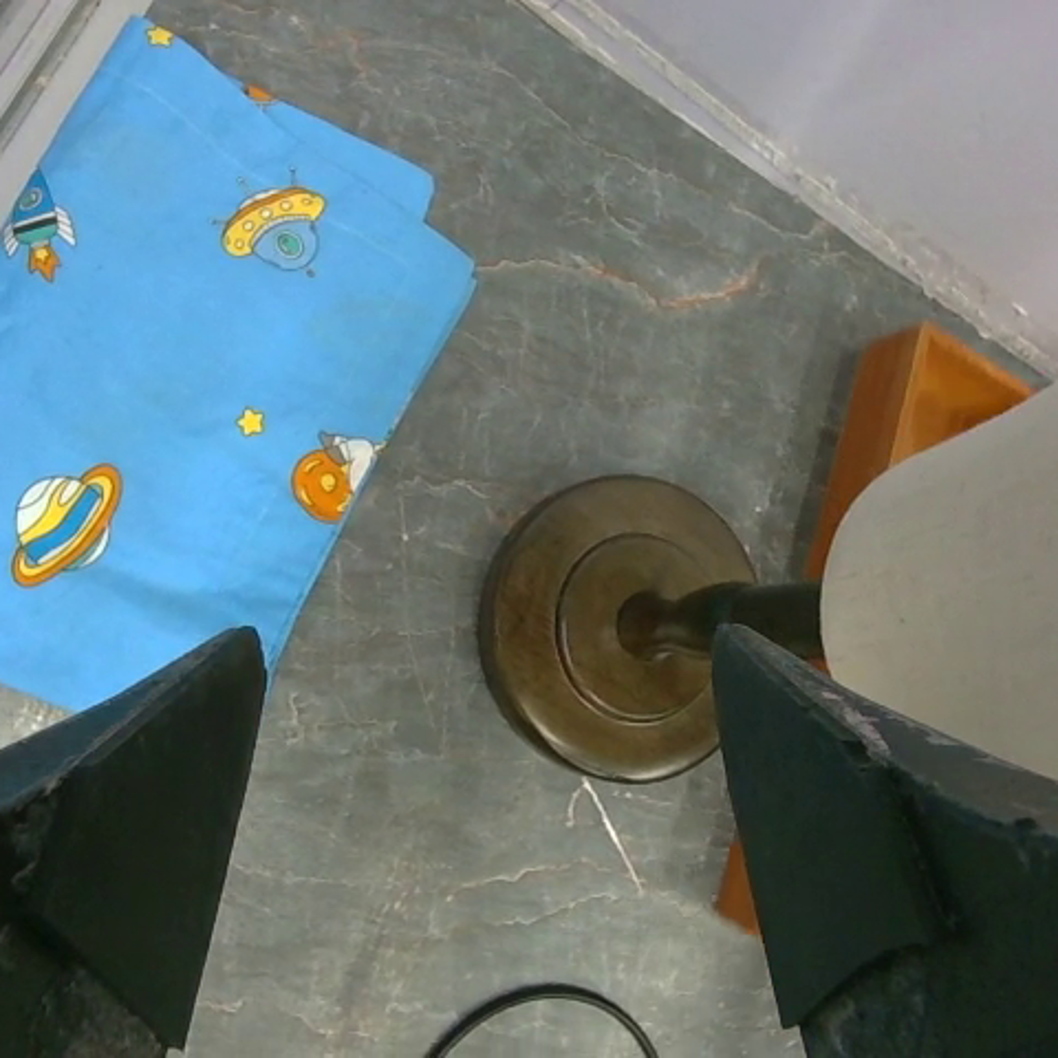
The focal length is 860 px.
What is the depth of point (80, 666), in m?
0.351
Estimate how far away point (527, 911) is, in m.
0.414
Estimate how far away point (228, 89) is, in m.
0.395
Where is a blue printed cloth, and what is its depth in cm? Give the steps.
Position in the image: (122, 463)
Edges: (0, 682), (309, 115)
Span in the image = √((309 - 0)² + (682 - 115)²) = 646 px
True span ≈ 29.3 cm
Depth = focal length · true span / span in the image = 860 · 29.3 / 646 = 39.0 cm
